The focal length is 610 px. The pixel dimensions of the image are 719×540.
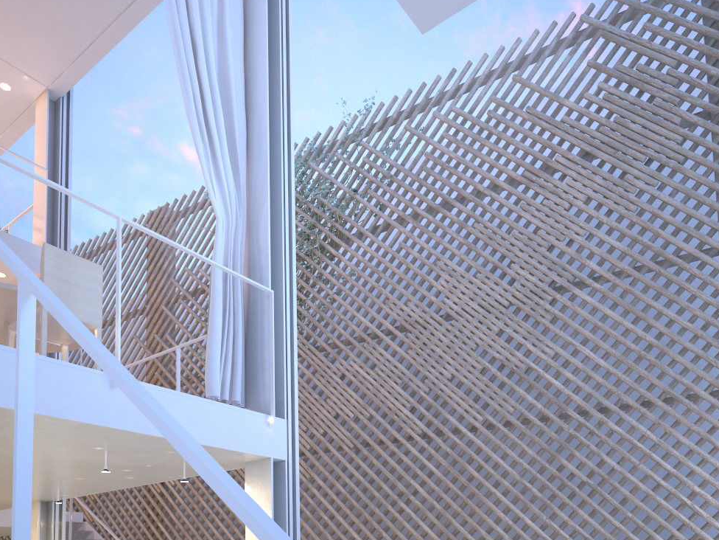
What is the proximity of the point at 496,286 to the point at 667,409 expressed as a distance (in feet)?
4.25

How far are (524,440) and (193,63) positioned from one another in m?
3.41

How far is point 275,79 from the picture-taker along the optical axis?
10.1 ft

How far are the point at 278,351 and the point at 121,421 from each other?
833 mm

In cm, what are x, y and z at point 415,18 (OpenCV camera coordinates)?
(32, -134, 433)

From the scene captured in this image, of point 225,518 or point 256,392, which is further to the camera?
point 225,518

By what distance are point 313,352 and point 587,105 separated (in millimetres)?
2341

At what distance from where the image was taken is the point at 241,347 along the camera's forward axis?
2.46m

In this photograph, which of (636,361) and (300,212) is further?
(300,212)

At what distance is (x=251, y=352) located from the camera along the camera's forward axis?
2.51 m

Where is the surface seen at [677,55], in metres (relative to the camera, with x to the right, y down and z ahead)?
(1.75, -1.08, 4.07)

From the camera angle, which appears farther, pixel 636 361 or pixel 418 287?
pixel 418 287

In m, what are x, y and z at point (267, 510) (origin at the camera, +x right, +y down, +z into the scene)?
(-0.36, 0.86, 2.18)

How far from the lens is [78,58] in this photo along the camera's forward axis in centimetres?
420

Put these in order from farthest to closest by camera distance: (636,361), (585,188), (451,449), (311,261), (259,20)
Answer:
(311,261) > (585,188) > (451,449) > (636,361) > (259,20)

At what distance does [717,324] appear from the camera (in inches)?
131

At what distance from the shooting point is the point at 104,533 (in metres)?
5.11

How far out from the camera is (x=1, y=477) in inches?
99.5

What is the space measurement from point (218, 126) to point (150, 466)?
1.37 meters

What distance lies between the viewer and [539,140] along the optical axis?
4.32 m

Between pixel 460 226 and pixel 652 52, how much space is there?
133 centimetres

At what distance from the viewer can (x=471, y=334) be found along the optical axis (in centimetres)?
402

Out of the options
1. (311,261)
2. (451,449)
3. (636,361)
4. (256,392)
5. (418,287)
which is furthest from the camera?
(311,261)
